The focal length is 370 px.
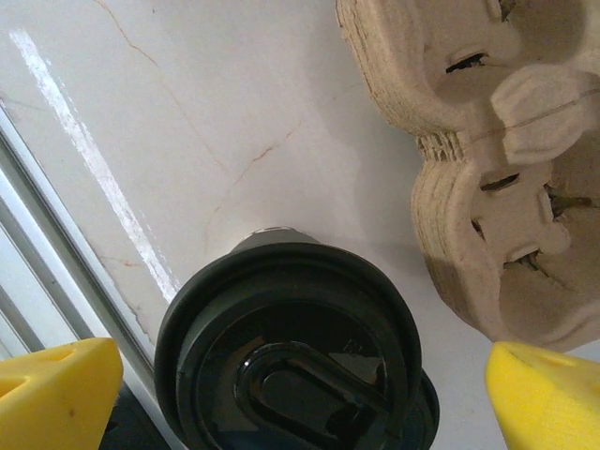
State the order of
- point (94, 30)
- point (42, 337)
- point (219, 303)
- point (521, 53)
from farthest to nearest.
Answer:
1. point (42, 337)
2. point (94, 30)
3. point (521, 53)
4. point (219, 303)

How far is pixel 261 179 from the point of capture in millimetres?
221

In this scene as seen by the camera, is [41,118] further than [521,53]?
Yes

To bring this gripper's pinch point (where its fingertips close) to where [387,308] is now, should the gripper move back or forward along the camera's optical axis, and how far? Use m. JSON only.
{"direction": "forward", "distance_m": 0.024}

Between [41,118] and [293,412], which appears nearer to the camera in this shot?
[293,412]

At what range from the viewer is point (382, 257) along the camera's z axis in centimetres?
23.7

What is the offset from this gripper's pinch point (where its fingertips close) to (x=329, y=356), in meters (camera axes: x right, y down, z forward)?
(0.008, 0.006, 0.016)

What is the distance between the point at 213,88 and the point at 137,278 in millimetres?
122

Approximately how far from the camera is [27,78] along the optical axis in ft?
0.656

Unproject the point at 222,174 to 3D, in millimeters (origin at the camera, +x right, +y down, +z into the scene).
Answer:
(-45, -30, 219)

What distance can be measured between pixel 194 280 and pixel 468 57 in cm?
16.6

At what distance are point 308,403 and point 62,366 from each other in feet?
0.221

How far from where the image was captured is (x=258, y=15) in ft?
0.676

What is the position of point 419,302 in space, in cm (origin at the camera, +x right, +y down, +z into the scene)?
(8.1, 5.1, 24.5)

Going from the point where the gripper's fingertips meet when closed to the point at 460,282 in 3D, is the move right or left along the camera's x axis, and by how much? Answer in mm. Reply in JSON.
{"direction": "right", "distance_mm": 69}

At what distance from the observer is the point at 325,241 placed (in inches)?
9.12

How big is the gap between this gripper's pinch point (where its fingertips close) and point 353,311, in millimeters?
23

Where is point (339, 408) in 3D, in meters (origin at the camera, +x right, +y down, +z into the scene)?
(0.013, 0.056, 0.111)

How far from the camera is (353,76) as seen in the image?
0.216 m

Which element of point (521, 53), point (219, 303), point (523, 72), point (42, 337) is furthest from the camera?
point (42, 337)

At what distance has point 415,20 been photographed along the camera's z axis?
0.137 metres

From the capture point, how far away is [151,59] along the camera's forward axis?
8.05 inches

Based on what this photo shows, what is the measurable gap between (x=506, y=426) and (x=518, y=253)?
0.136m

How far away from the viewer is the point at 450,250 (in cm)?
15.6

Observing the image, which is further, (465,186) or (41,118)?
(41,118)

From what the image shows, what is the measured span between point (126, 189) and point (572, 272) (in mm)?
246

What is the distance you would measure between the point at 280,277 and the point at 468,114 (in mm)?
107
